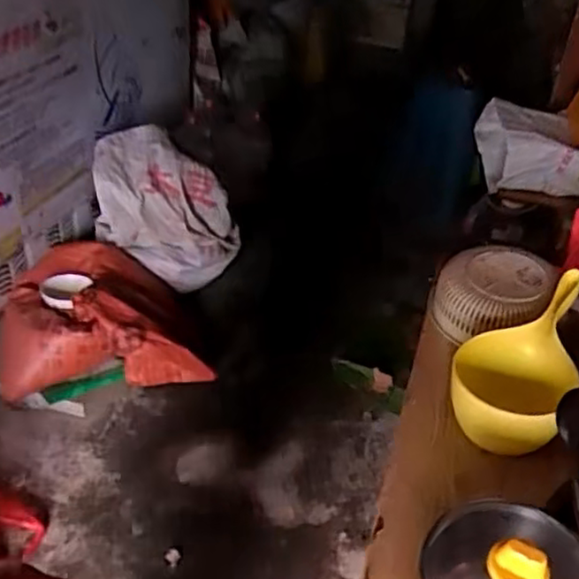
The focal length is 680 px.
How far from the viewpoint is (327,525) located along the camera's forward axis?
61.73 inches

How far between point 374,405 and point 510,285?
862mm

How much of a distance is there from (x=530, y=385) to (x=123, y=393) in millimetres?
1177

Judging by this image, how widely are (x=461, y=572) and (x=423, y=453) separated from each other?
0.770 ft

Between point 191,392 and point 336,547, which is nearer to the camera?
point 336,547

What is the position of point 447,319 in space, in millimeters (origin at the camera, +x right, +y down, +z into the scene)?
(254, 49, 1064)

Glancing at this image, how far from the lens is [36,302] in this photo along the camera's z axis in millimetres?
1824

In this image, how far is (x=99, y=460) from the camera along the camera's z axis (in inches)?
66.10

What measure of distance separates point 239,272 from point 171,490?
0.787 meters

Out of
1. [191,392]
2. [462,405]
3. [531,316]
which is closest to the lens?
[462,405]

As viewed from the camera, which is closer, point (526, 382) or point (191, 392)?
point (526, 382)

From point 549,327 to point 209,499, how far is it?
38.51 inches

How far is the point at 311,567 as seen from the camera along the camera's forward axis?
58.57 inches

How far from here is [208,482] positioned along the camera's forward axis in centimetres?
162.6

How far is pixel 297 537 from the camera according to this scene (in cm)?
154.9

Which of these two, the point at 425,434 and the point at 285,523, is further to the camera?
the point at 285,523

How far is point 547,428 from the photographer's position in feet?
2.623

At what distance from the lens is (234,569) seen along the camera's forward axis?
1480 mm

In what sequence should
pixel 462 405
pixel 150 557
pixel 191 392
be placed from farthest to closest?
pixel 191 392, pixel 150 557, pixel 462 405

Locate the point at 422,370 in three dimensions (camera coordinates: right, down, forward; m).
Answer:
(0.200, 0.122, 0.997)

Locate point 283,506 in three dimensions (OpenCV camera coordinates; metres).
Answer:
(-0.011, 0.514, 1.604)

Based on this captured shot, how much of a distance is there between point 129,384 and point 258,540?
53.6 centimetres

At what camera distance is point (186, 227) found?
1.936m
